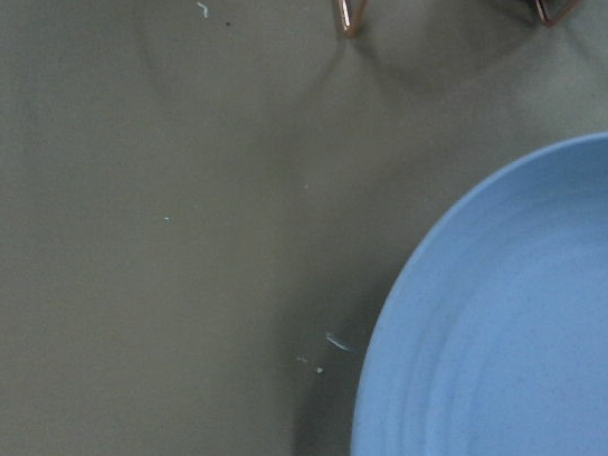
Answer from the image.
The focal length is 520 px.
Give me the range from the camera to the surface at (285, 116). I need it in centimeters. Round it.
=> Around 20 centimeters
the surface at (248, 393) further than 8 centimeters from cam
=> Yes
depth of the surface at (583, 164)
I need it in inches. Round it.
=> Around 7 inches
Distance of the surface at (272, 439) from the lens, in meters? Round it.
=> Around 0.18 meters
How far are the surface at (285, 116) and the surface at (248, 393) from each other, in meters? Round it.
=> Around 0.10 meters
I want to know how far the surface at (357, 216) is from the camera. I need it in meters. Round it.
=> Around 0.20 meters
